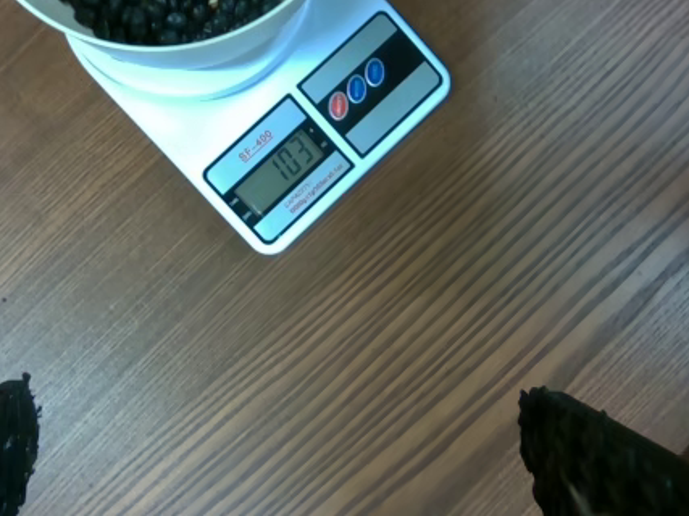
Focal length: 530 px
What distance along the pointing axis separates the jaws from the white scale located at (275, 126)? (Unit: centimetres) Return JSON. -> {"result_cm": 21.7}
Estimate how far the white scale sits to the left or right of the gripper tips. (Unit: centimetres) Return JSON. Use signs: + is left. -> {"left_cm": 1.0}
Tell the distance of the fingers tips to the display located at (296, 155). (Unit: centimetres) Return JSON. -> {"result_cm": 21.2}
